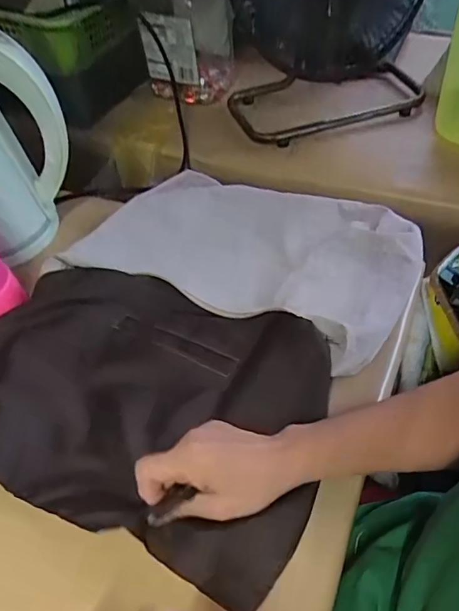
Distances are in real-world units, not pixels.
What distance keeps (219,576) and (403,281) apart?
349 millimetres

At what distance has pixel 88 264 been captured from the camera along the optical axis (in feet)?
1.887

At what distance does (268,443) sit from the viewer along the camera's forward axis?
0.360 metres

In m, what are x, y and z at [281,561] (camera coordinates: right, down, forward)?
(0.039, 0.194, 0.317)

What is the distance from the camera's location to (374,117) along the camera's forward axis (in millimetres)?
819

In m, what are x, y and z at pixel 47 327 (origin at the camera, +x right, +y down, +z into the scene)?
(-0.172, 0.035, 0.496)

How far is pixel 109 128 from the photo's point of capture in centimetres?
87.4

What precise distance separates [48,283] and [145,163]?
364 millimetres

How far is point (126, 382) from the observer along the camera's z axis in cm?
46.8

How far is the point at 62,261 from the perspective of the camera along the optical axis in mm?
561

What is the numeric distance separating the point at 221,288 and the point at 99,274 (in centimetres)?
13.1

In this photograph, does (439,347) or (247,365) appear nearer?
(247,365)

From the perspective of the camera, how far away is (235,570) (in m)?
0.317

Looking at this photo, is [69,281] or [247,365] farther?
[69,281]

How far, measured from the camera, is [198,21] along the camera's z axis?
0.907 m

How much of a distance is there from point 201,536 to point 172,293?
0.269 meters

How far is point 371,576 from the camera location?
31.4 centimetres

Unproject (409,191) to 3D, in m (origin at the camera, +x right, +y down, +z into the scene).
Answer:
(0.254, -0.137, 0.705)

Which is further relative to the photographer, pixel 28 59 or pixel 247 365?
pixel 28 59

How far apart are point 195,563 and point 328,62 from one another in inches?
30.83

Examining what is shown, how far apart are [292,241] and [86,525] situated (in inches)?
15.14
